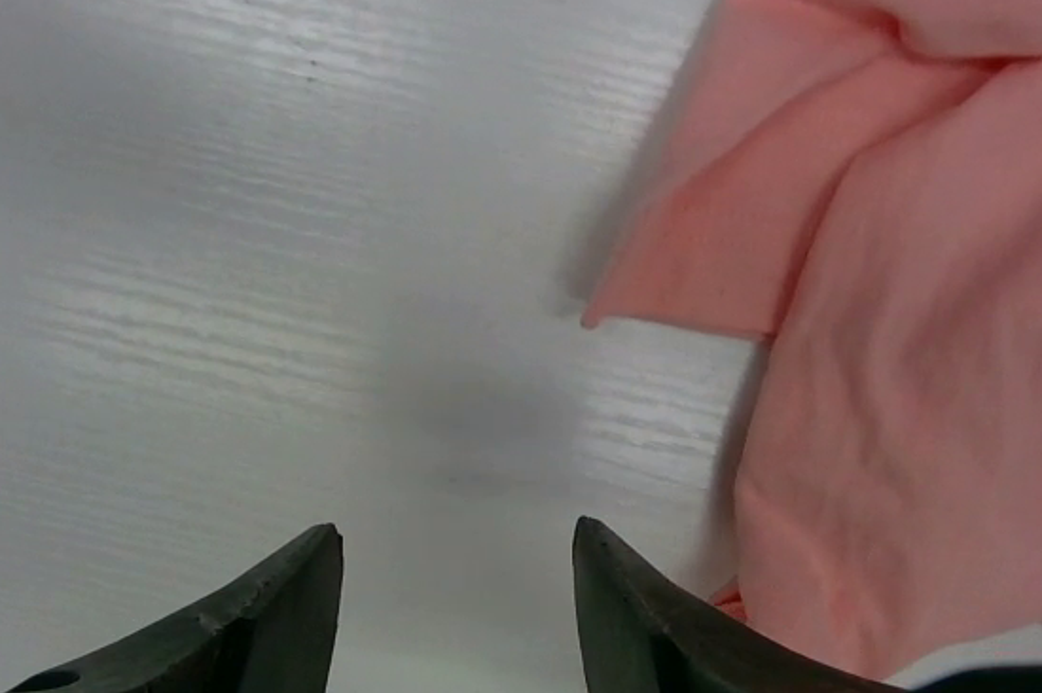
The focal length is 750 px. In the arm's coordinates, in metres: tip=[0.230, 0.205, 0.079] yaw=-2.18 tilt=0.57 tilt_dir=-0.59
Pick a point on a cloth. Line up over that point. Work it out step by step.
Cloth: at (868, 197)
Going straight down, the gripper lands at: (465, 456)
Error right in the image: about 0.091 m
Error up in the image: about 0.065 m
Image right, in the arm's axes = (cos(yaw), sin(yaw)) = (cos(-2.18), sin(-2.18)) = (-0.572, -0.820)
Image up, in the arm's axes = (-sin(yaw), cos(yaw)) = (0.820, -0.572)
Move = error right * image right + error up * image up = 0.091 * (-0.572, -0.820) + 0.065 * (0.820, -0.572) = (0.001, -0.112) m
Goal = tip + move = (0.230, 0.205) + (0.001, -0.112) = (0.231, 0.093) m
Distance to move = sqrt(0.001^2 + (-0.112)^2) = 0.112 m
Lined up to begin with (within 0.02 m)? 0.112 >= 0.02, so no
